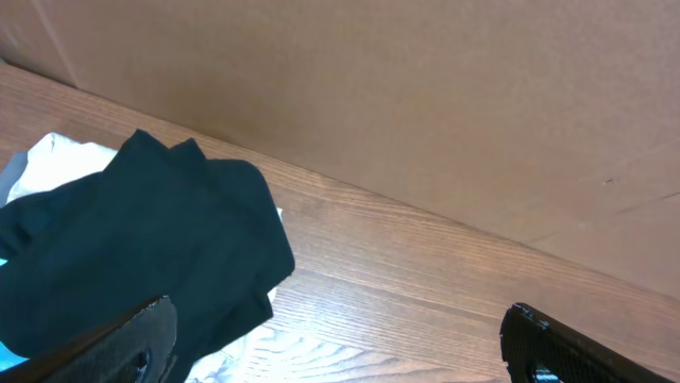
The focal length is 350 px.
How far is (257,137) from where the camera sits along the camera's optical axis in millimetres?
514

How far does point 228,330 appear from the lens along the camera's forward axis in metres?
0.328

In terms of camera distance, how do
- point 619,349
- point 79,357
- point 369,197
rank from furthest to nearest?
point 619,349
point 369,197
point 79,357

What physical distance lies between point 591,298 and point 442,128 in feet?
1.866

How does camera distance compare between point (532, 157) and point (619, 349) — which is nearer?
point (532, 157)

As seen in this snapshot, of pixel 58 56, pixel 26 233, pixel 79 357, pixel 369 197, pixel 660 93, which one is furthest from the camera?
pixel 369 197

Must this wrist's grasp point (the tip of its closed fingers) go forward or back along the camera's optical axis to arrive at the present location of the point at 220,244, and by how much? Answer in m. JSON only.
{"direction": "forward", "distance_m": 0.210}

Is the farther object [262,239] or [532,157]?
[532,157]

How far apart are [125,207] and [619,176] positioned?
1.875 ft

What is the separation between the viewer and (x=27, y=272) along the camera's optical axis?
0.252 metres

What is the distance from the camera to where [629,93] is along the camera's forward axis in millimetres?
334

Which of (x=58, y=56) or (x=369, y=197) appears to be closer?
(x=58, y=56)

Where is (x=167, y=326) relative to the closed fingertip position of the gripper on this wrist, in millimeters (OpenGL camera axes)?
(-46, -2, 3)

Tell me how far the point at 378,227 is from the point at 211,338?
331mm

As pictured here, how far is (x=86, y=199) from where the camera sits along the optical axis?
287mm

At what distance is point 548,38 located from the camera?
29.9 centimetres

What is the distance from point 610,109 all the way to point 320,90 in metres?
0.310

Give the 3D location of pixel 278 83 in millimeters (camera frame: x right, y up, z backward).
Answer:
(-74, 128, -405)

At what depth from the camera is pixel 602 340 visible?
2.196 feet

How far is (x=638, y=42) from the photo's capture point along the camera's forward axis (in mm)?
287

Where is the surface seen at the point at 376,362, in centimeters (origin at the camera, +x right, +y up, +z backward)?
(4.9, -23.9, -48.4)

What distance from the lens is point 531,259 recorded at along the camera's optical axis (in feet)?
2.265

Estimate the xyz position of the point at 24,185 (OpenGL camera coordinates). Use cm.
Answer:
(-33.4, 0.7, -36.0)

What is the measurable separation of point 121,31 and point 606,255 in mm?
868

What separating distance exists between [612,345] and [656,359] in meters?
0.122

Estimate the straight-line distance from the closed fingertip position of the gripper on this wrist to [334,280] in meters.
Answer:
0.429

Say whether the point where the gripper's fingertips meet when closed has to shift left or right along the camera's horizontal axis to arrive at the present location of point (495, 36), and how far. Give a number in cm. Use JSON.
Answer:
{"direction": "right", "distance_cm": 13.8}
